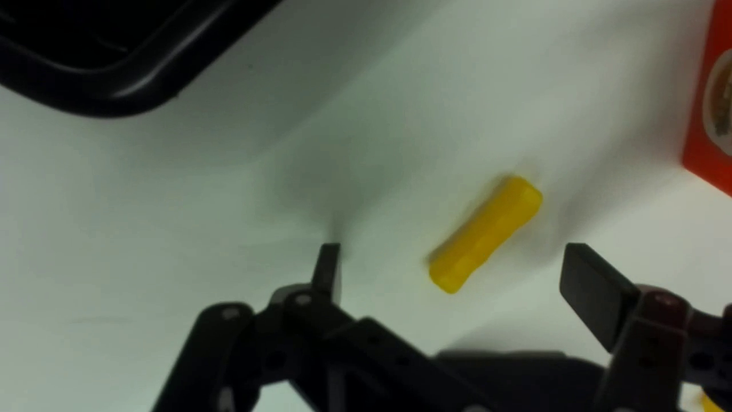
(1) How broad is the yellow chip? Reply in plain English.
Solution: About 1.5cm across.
(2) Please tell me the depth of the yellow chip as seen from the camera. Reply in plain English.
Solution: 16.6cm, roughly.
(3) What would a ruler say the yellow chip is, lengthwise? Reply in plain English.
Solution: Looks like 5.4cm.
